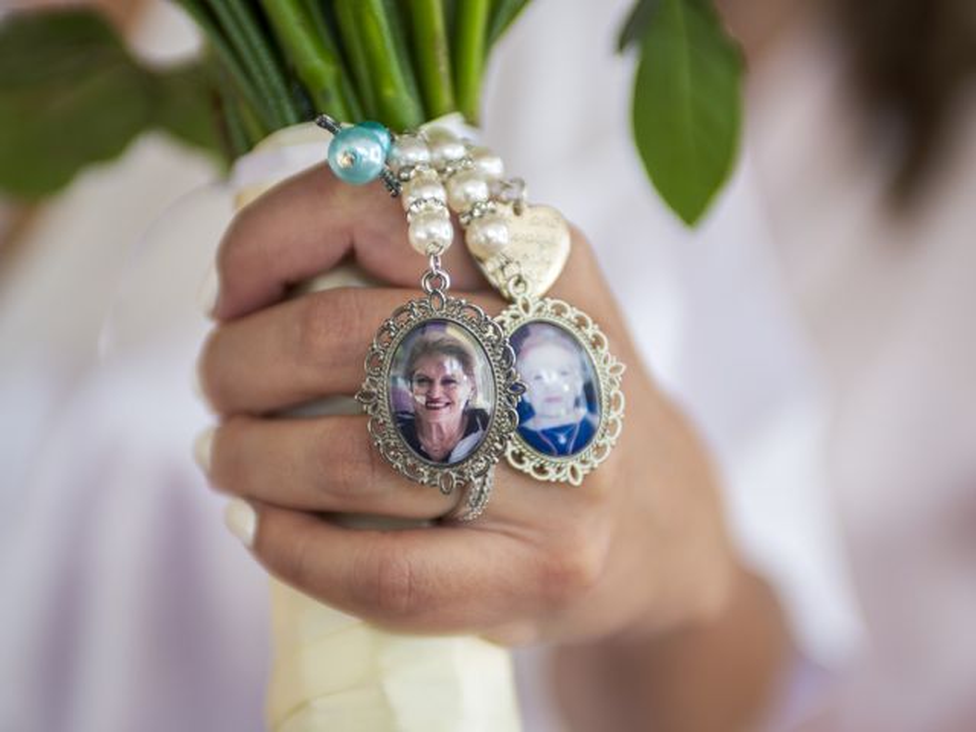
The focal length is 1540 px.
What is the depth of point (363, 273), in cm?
27.9
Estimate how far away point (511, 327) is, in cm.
25.6
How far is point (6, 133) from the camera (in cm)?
32.5
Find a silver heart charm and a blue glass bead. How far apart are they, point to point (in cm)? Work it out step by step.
Silver heart charm: at (529, 252), depth ≈ 26.3 cm
Blue glass bead: at (356, 156), depth ≈ 25.3 cm
Offset across the image ≈ 3.3 cm
Depth offset = 26.3 − 25.3 = 1.0 cm
Distance = √(offset across the image² + depth offset²) = √(3.3² + 1.0²) = 3.4 cm
